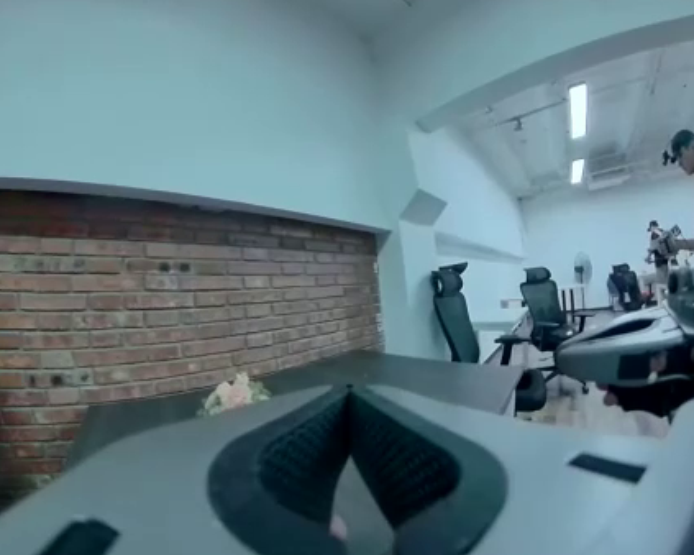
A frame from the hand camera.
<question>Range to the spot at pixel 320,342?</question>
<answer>About 1.16 m from the camera.</answer>
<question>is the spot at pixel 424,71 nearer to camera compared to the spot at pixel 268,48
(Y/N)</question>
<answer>N</answer>
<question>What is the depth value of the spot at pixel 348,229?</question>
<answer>1.36 m, roughly.</answer>
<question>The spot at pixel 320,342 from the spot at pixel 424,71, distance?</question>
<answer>1.77 m or so.</answer>
